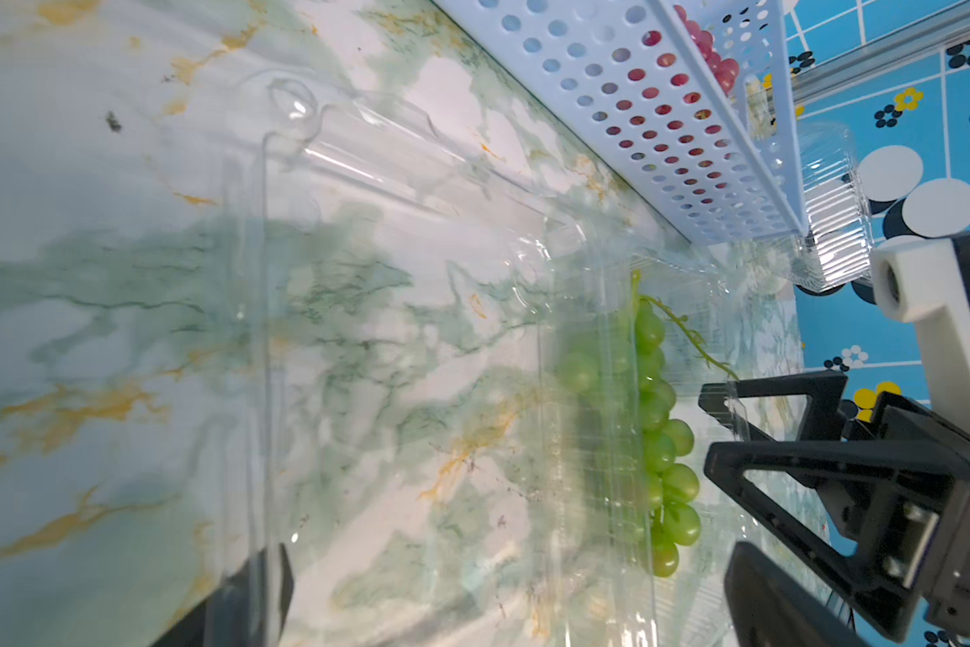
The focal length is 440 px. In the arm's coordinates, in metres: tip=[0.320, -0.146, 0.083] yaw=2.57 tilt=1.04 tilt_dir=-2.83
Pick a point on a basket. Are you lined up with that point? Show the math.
Basket: at (565, 8)
Where the gripper would land, going straight down: (337, 525)
Offset right in the picture ~ 0.054 m
Offset up in the picture ~ 0.192 m
Picture right, in the arm's axes = (cos(yaw), sin(yaw)) = (cos(2.57), sin(2.57)) = (-0.841, 0.541)
Picture up, in the arm's axes = (-sin(yaw), cos(yaw)) = (-0.541, -0.841)
Move = offset right * picture right + offset up * picture up = 0.054 * (-0.841, 0.541) + 0.192 * (-0.541, -0.841) = (-0.149, -0.132) m
New position = tip + move = (0.320, -0.146) + (-0.149, -0.132) = (0.171, -0.278) m
Distance to move = sqrt((-0.149)**2 + (-0.132)**2) = 0.199 m
Lined up (within 0.02 m)? 0.199 >= 0.02, so no
